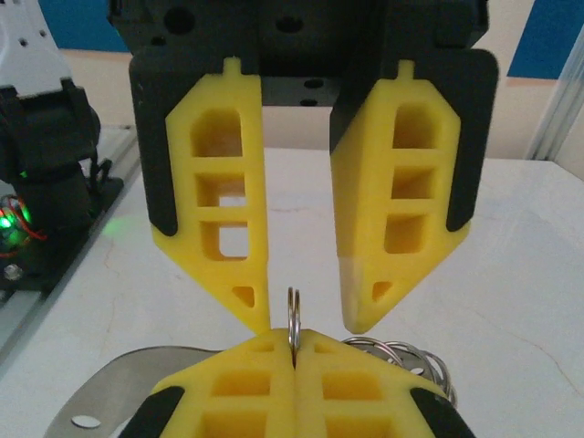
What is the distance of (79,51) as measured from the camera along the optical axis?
22.63 inches

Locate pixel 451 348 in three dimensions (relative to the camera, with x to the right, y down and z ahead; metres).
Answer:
(0.131, 0.105, 0.290)

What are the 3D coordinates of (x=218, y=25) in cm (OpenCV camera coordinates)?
(-1.4, -3.8, 7.0)

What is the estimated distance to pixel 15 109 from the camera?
0.921 feet

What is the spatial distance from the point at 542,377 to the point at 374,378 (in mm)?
284

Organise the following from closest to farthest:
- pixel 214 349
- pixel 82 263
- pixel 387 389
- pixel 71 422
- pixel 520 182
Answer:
pixel 387 389 → pixel 71 422 → pixel 214 349 → pixel 82 263 → pixel 520 182

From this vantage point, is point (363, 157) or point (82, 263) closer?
point (363, 157)

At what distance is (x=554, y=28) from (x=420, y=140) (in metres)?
0.720

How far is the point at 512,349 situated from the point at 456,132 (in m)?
0.290

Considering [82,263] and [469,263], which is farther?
[469,263]

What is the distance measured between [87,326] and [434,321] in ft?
0.950

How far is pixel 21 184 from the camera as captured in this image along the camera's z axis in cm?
33.0

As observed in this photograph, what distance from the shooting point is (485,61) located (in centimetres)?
7.3

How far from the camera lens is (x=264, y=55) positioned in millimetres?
99

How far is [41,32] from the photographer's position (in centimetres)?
28.9

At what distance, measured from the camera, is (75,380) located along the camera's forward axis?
246mm

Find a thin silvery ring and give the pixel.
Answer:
(294, 311)

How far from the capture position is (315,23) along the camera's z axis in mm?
84
